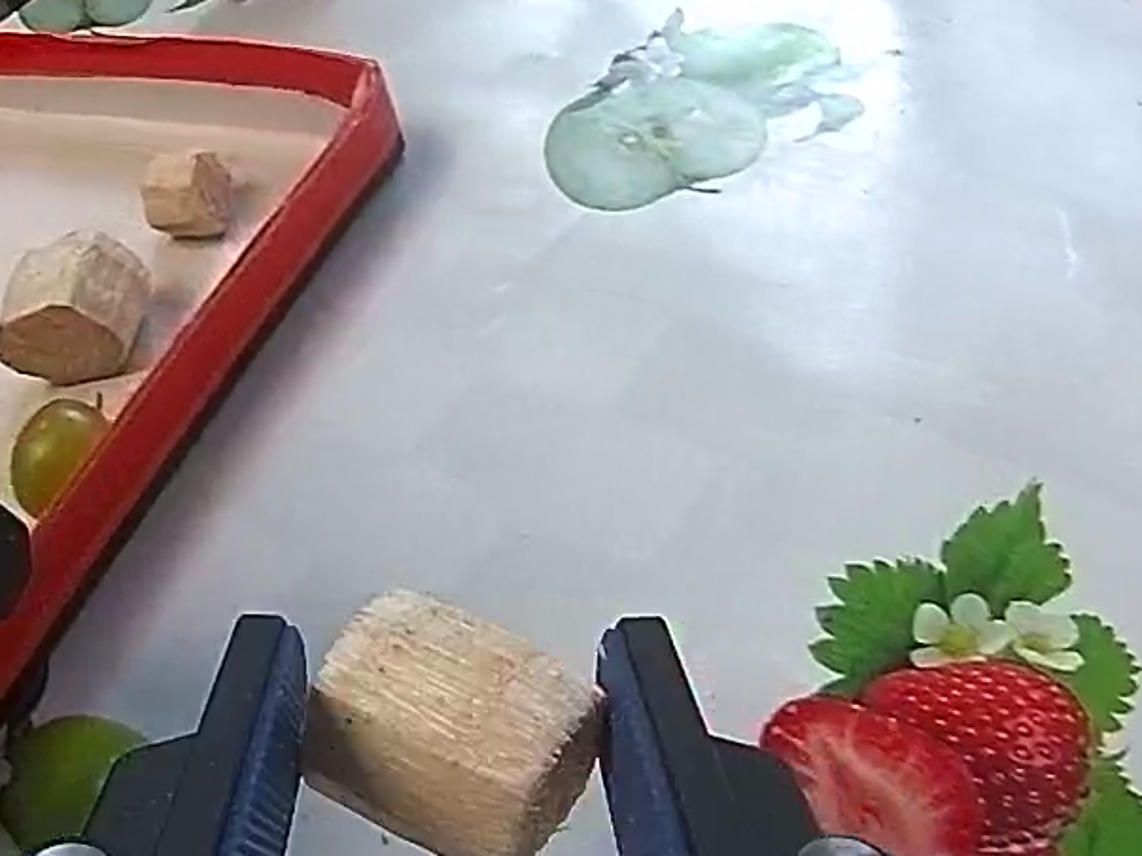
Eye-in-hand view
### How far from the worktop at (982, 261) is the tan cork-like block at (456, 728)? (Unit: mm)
Somewhere around 183 millimeters.

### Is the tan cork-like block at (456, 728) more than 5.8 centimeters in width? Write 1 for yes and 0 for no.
0

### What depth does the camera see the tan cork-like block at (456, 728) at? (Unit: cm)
The tan cork-like block at (456, 728) sits about 11.1 centimeters away.

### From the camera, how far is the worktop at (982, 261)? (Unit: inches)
Estimated at 9.4 inches.

